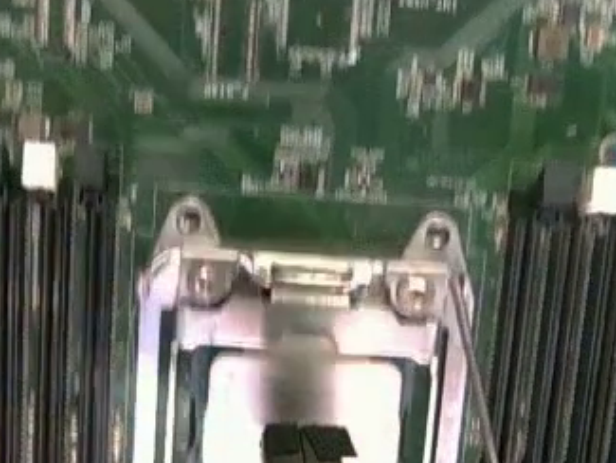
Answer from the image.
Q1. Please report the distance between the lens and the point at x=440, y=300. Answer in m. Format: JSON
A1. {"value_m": 0.173}

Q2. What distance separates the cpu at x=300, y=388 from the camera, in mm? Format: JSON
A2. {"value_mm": 172}

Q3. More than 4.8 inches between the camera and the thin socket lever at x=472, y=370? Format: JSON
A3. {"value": true}

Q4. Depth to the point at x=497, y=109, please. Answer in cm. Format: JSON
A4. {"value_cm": 17.0}

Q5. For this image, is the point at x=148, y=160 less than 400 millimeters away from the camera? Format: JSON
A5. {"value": true}

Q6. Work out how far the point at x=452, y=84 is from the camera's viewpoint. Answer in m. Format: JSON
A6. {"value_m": 0.169}

